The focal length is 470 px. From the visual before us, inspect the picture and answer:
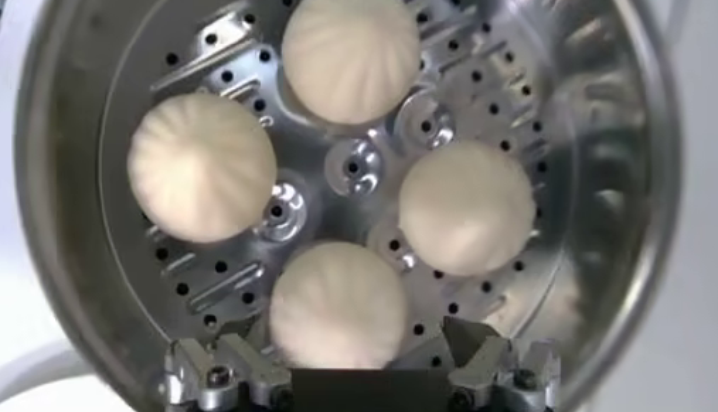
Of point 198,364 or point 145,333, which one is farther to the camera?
point 145,333

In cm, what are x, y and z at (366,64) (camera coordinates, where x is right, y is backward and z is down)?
(0.3, -22.9, -6.9)

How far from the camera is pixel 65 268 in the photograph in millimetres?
185

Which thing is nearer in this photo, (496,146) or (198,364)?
(198,364)

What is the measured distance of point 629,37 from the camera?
0.23 m

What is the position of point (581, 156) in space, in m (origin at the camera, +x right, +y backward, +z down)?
(0.130, -0.280, -0.029)

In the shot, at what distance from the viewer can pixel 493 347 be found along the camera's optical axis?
18.0 centimetres

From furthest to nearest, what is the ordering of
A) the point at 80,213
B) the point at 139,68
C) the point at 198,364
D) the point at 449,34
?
1. the point at 449,34
2. the point at 139,68
3. the point at 80,213
4. the point at 198,364

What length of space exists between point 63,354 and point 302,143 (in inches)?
11.58

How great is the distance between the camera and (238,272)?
262 millimetres

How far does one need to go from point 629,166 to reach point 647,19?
0.227ft

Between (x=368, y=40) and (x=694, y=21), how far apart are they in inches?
15.79

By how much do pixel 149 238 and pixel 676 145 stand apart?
0.892 ft

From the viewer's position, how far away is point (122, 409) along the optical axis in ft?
1.22

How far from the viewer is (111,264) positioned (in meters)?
0.24

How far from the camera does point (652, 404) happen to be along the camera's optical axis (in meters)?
0.41

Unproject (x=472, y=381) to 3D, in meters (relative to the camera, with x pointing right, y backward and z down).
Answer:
(0.037, -0.154, 0.058)

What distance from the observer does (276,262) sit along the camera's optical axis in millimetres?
265

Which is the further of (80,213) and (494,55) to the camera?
(494,55)

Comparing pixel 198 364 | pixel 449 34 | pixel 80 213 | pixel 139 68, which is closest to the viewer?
pixel 198 364

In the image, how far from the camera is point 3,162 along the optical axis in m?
0.37

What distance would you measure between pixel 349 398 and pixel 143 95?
19.9 centimetres

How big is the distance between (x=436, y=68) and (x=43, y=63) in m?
0.20
